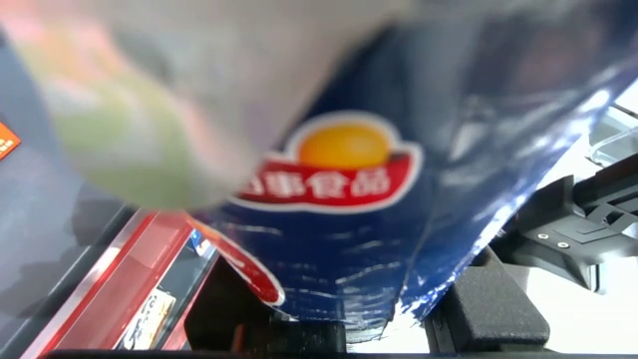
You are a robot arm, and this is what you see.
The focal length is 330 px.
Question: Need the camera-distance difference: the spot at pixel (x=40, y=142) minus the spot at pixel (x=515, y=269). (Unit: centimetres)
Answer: -10.8

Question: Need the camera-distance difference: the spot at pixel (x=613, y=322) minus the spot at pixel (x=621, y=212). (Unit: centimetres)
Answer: 4.2

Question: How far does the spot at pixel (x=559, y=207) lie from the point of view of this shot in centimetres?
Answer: 23.8

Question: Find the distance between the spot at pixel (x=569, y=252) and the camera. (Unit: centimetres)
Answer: 26.9

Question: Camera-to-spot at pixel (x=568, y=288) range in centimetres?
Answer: 27.2

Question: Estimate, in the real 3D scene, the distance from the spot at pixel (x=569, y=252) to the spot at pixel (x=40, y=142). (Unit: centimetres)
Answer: 38.0

